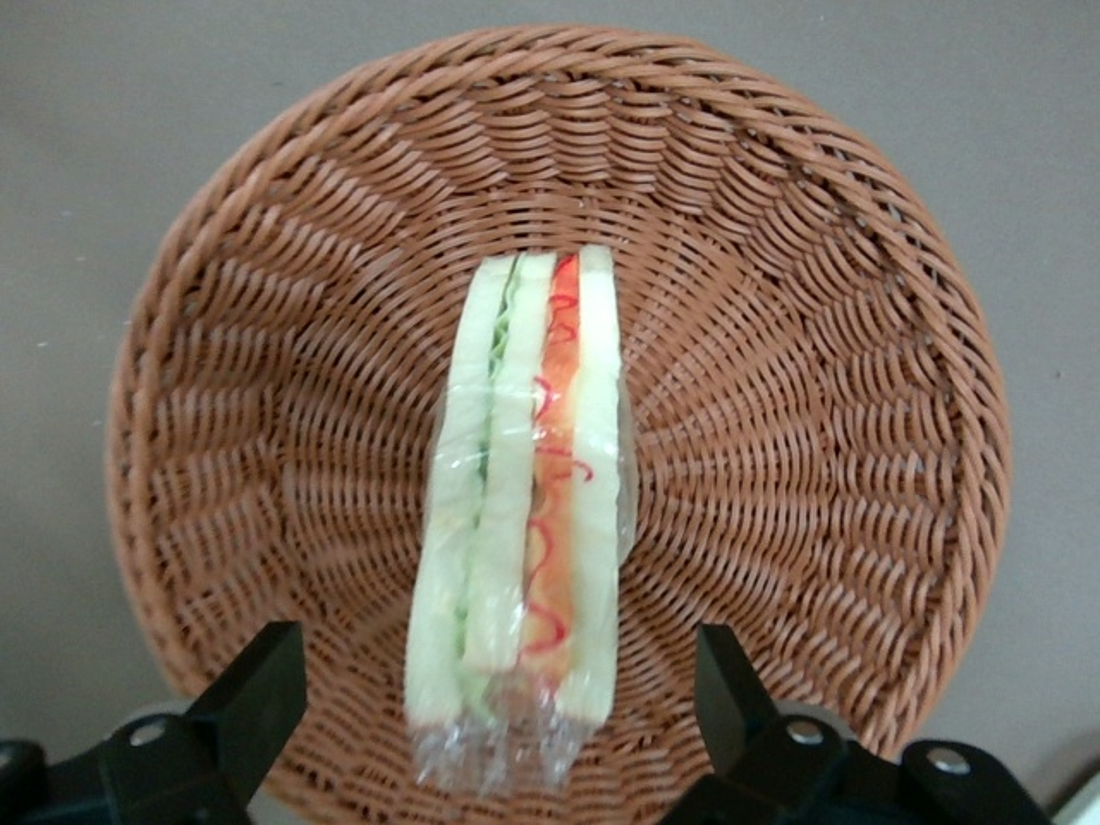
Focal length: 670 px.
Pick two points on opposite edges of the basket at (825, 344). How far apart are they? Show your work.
Actual span ≈ 28.6 cm
Edges: (109, 425), (1008, 425)
Span in the image = 1008 - 109 = 899 px
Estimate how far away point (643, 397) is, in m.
0.252
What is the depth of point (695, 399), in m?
0.250
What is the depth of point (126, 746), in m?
0.101
